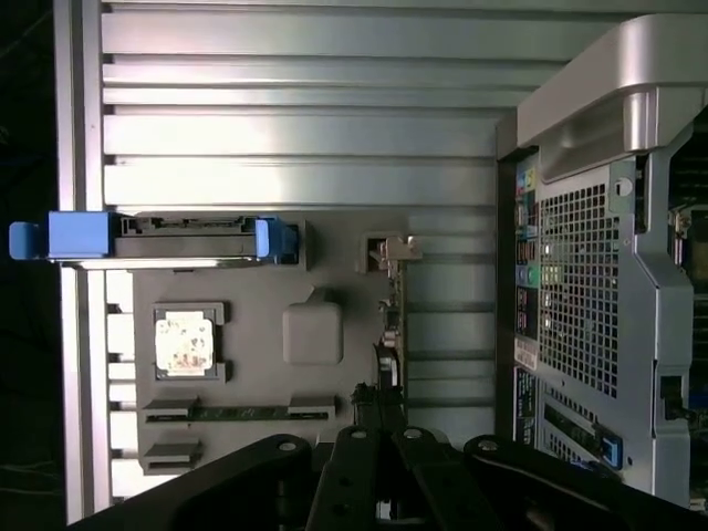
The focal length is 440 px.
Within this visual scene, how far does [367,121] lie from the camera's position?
0.348 metres

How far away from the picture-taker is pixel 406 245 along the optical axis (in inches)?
9.02

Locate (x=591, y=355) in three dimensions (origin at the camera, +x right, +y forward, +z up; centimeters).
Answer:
(13.2, 24.0, -4.7)

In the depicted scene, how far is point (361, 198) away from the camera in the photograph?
35.0cm

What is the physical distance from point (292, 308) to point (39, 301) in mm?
1255

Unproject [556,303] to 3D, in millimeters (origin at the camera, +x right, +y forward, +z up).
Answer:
(131, 278, -21)

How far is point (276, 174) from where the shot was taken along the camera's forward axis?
0.349 m

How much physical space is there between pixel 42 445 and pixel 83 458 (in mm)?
1093

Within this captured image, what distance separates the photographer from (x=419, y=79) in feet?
1.139

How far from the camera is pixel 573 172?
259 millimetres

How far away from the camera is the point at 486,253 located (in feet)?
1.160

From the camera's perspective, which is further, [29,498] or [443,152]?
[29,498]

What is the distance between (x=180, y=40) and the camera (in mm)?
345

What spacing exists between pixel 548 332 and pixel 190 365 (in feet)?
0.855

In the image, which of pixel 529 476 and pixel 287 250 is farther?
pixel 287 250

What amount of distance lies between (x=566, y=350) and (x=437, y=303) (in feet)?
0.366

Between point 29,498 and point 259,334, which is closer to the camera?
point 259,334

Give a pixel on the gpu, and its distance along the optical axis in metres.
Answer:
[391,322], 0.284 metres
